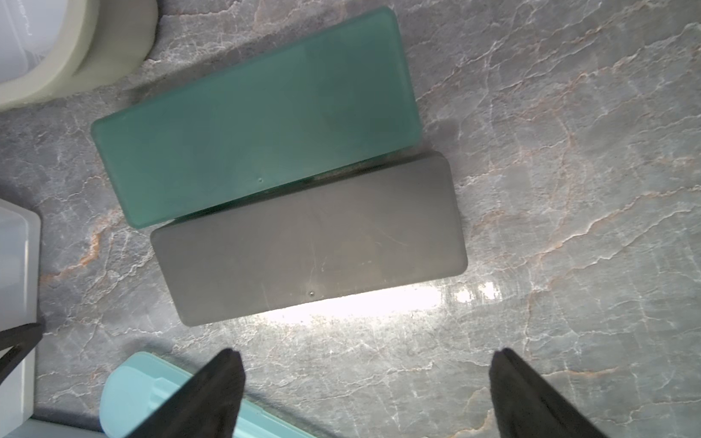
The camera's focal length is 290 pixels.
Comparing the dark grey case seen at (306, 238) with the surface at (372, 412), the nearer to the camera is the dark grey case seen at (306, 238).
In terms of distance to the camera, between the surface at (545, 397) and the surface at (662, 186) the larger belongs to the surface at (662, 186).
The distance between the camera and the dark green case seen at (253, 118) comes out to 160mm.
